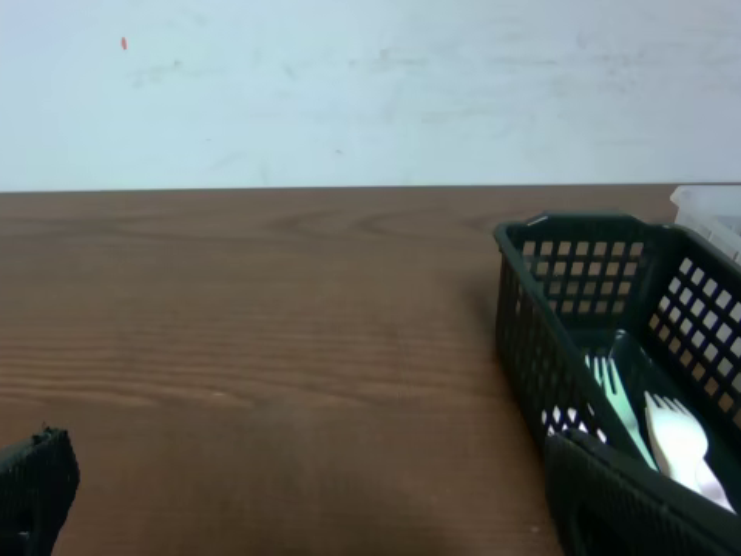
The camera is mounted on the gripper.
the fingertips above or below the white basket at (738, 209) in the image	below
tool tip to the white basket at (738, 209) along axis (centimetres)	28.4
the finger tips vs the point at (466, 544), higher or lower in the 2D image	higher
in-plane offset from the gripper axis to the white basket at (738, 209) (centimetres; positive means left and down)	[-32.5, 4.4]
